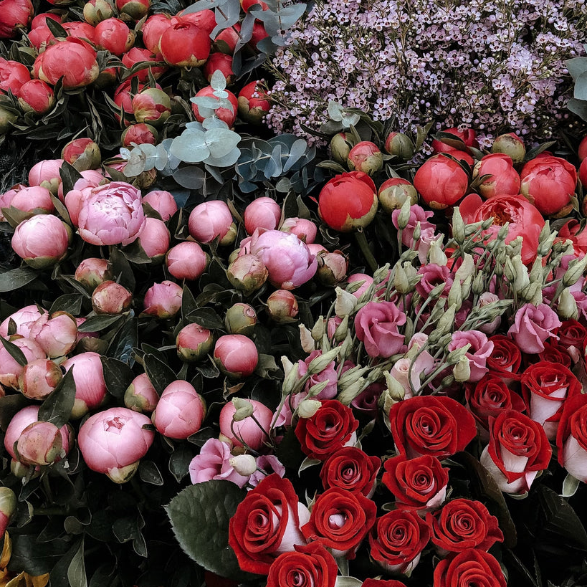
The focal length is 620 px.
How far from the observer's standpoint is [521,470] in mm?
499

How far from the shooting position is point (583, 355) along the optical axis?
0.59 meters

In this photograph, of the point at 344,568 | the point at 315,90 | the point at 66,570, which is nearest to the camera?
the point at 344,568

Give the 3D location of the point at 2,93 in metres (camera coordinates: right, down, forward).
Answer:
(-0.41, -0.28, 0.89)

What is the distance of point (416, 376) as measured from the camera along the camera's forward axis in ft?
1.77

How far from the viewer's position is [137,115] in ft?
2.91

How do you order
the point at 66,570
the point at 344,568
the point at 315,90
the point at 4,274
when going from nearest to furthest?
the point at 344,568
the point at 66,570
the point at 4,274
the point at 315,90

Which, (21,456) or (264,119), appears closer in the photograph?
(21,456)

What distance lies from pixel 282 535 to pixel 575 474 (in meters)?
0.25

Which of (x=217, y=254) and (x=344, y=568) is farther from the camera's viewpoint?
(x=217, y=254)

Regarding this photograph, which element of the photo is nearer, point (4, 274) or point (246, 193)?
point (4, 274)

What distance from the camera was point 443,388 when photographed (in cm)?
57

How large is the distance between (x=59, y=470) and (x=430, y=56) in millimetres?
690

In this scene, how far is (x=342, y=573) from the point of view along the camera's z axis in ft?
1.59

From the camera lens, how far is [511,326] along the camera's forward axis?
0.60 metres

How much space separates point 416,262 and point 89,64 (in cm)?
54

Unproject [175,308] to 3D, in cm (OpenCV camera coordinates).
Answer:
(-13, 2, 71)

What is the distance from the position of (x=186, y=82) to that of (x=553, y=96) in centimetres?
55

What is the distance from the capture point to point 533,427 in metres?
0.49

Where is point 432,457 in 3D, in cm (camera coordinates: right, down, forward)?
(11, 13, 48)

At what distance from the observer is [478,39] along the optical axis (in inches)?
33.6

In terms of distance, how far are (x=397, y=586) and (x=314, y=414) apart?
0.15m

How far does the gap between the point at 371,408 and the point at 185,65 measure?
629 mm
